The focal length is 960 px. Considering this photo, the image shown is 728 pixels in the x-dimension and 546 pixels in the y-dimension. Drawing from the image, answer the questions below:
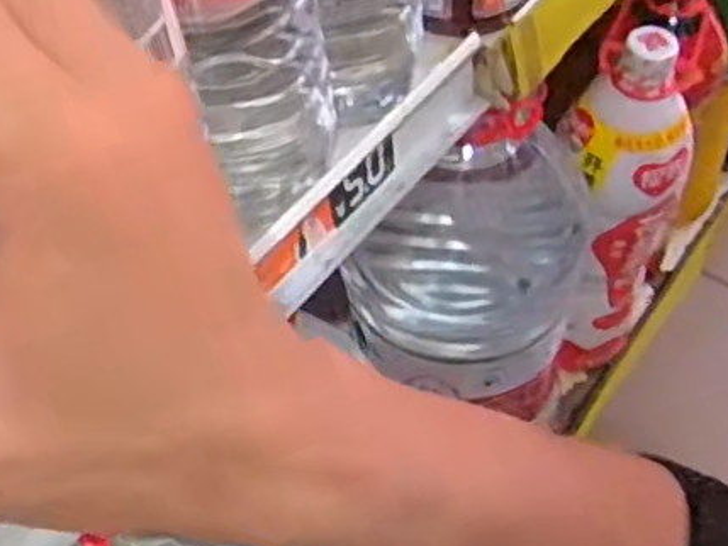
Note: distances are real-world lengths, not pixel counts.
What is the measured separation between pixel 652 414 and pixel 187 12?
1.081 m

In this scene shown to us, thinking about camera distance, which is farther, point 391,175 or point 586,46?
point 586,46

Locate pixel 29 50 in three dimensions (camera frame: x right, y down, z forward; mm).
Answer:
(-56, -38, 167)

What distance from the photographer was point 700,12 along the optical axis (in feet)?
2.109

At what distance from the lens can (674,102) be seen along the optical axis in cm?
59.5

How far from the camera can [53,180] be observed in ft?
0.538

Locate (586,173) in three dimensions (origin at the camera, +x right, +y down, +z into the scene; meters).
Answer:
(0.142, -0.063, 0.611)

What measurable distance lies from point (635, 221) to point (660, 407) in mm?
673

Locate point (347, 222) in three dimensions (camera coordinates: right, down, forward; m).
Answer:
(-0.007, -0.022, 0.419)

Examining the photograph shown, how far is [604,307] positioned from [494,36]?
12.72 inches

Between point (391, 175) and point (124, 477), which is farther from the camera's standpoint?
point (391, 175)

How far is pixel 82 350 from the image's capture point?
17.1 cm

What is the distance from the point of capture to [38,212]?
0.164m

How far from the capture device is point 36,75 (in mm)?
165

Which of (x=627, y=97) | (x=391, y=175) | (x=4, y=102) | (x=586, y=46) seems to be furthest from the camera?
(x=586, y=46)

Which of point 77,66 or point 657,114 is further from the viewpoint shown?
point 657,114

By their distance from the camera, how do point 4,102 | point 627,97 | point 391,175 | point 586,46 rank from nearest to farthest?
point 4,102, point 391,175, point 627,97, point 586,46

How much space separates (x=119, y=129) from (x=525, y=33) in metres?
0.320

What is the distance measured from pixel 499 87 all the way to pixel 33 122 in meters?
0.332

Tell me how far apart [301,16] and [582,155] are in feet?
0.994

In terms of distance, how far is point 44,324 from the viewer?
16.7 centimetres

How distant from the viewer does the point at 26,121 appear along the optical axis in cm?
16.2

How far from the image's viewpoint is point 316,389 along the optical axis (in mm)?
226
